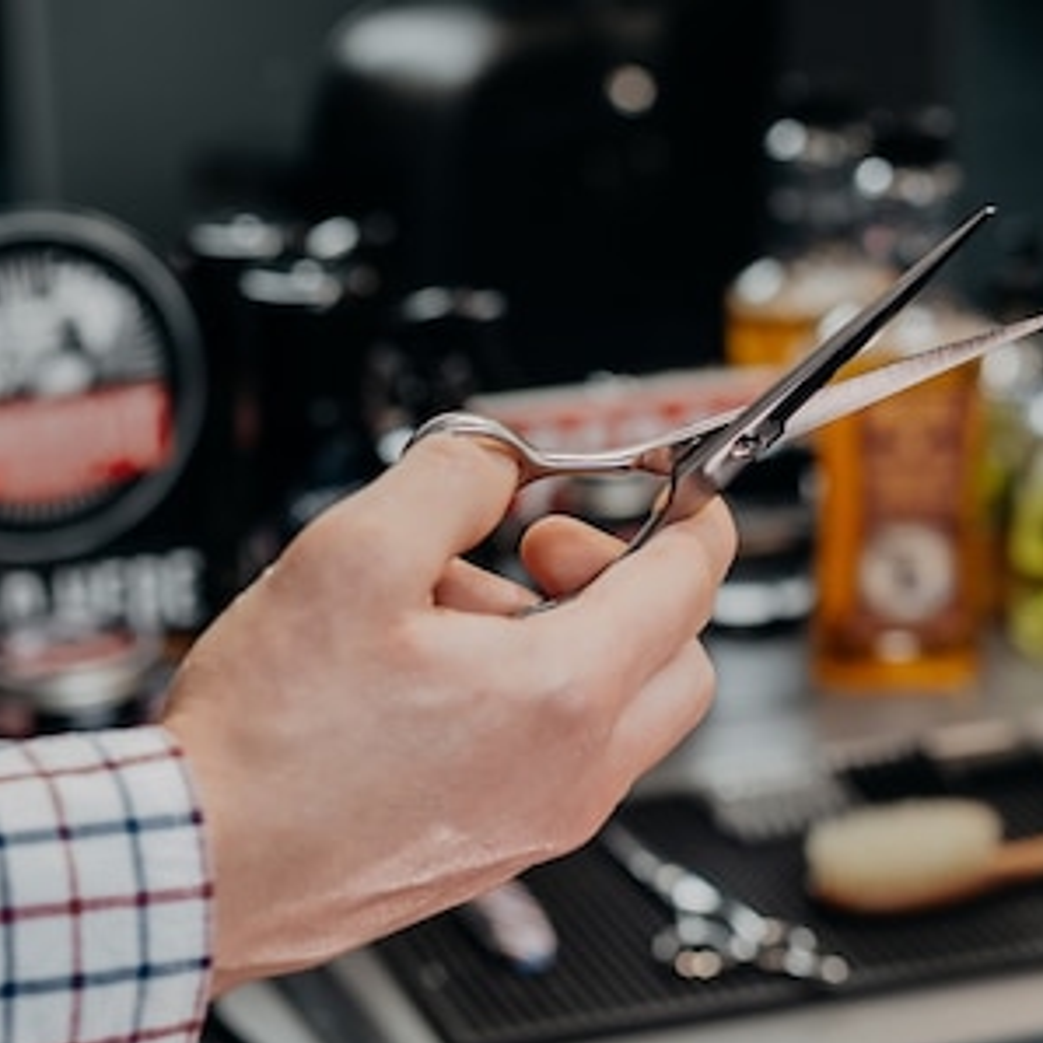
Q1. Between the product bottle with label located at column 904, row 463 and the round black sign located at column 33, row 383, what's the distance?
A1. ~1.1 feet

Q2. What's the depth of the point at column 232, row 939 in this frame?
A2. ~3.3 feet

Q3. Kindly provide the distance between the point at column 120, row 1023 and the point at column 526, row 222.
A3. ~2.5 feet

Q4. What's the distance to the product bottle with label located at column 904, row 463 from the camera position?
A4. ~5.3 feet

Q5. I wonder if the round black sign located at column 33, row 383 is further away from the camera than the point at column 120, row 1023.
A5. yes

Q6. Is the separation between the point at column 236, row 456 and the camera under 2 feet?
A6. no

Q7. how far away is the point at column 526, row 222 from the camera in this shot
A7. ~5.6 feet

